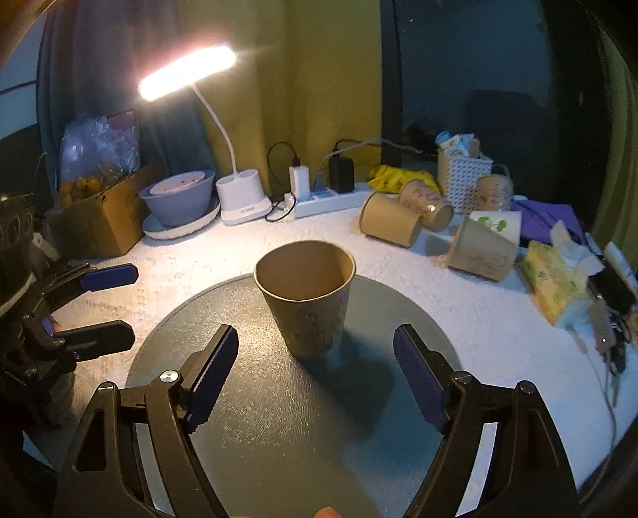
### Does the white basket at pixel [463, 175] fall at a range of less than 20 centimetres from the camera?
No

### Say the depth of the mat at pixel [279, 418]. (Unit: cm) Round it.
16

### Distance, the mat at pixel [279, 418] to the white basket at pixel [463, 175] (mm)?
475

